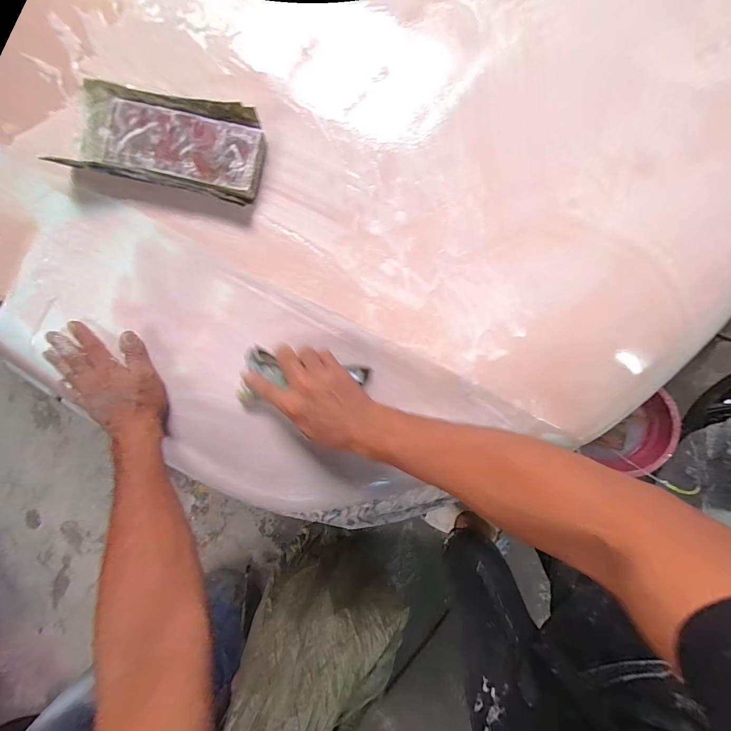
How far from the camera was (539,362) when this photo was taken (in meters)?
0.425

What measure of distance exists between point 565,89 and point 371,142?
9.10 inches

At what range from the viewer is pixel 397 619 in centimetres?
113.9

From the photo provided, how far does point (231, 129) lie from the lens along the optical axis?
14.84 inches

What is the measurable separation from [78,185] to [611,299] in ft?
2.250

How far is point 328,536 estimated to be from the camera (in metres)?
1.511

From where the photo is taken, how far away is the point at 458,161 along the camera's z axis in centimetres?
39.3

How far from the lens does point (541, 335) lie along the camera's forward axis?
41.9cm

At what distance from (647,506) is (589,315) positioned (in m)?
0.290

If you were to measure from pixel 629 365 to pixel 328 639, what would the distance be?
3.944ft

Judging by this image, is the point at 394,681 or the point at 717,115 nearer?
the point at 717,115

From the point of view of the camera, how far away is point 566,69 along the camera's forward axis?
0.377 meters

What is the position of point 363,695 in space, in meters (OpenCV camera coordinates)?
(-0.008, 1.103, 1.089)

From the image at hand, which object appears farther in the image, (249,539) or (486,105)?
(249,539)

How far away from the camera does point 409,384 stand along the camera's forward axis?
0.425m

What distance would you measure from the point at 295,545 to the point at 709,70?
5.603ft

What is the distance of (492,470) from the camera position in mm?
259

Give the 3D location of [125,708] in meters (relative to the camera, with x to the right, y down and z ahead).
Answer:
(-0.165, 0.236, 0.225)

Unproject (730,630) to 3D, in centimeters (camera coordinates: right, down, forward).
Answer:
(15.7, 11.4, 14.0)

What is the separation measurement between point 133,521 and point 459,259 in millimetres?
449

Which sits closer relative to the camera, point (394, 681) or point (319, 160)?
point (319, 160)
